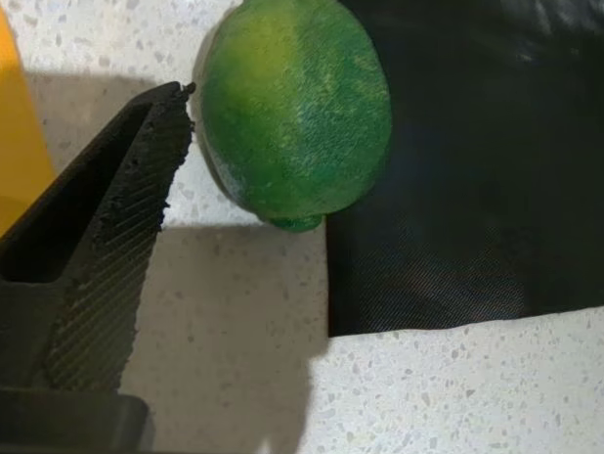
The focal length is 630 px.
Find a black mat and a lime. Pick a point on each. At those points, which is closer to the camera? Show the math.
Black mat: at (480, 82), depth: about 34.0 cm
Lime: at (295, 103), depth: about 20.3 cm
Comparison: 20.3 < 34.0
Closer: lime
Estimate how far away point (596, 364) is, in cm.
34.8
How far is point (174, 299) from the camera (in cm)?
22.1
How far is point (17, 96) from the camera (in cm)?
18.6
